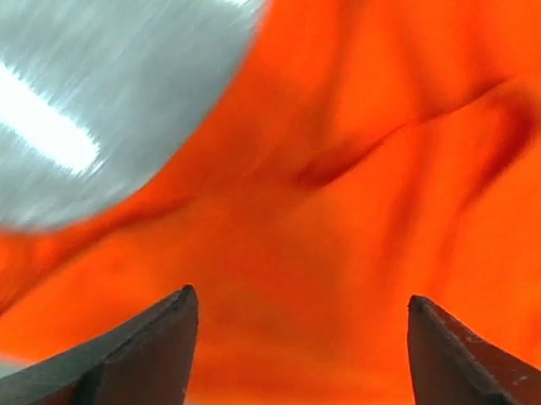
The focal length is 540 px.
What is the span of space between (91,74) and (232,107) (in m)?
0.05

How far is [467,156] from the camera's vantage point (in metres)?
0.21

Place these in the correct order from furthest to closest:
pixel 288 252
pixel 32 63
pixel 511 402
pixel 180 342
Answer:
pixel 288 252, pixel 32 63, pixel 180 342, pixel 511 402

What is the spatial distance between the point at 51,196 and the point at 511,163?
0.18 m

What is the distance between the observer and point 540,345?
0.25m

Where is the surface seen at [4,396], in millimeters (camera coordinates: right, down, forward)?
(-38, 28, 78)

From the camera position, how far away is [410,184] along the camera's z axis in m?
0.21

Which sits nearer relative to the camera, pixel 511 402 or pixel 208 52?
pixel 511 402

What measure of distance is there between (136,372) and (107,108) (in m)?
0.12

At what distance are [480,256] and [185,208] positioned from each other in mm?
126

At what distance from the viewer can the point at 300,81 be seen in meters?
0.20

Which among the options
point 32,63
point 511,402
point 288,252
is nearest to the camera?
point 511,402

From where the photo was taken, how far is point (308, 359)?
233 millimetres

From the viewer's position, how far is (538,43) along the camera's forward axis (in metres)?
0.21

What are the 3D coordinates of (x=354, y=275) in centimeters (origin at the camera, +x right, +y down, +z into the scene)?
(3.5, 3.1, 22.0)

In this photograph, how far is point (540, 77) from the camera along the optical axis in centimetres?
21.2

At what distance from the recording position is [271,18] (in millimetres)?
197

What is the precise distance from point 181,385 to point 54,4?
0.13 m

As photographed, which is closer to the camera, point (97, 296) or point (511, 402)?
point (511, 402)

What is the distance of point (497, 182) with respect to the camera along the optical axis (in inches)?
8.43

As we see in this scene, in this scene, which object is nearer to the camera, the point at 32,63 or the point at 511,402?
the point at 511,402

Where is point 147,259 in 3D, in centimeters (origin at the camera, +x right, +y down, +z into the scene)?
(-4.6, 2.2, 20.7)

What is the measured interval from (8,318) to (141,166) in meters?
0.07
